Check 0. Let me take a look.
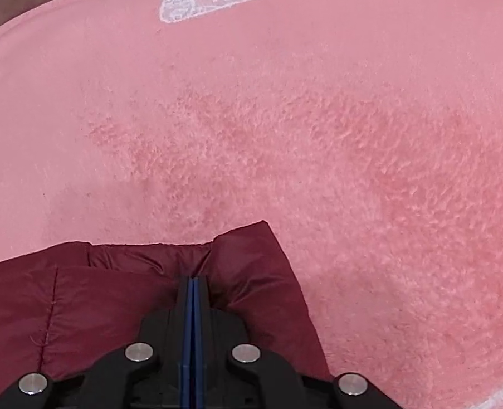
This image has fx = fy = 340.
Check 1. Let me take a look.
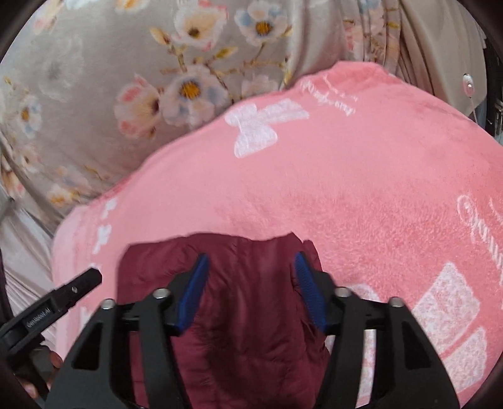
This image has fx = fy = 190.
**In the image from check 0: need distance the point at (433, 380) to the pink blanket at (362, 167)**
9.2 centimeters.

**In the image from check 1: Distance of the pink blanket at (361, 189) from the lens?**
24.4 centimeters.

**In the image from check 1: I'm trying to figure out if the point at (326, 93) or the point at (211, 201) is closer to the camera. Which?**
The point at (211, 201).

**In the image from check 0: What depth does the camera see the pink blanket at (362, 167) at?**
14.6 centimeters.

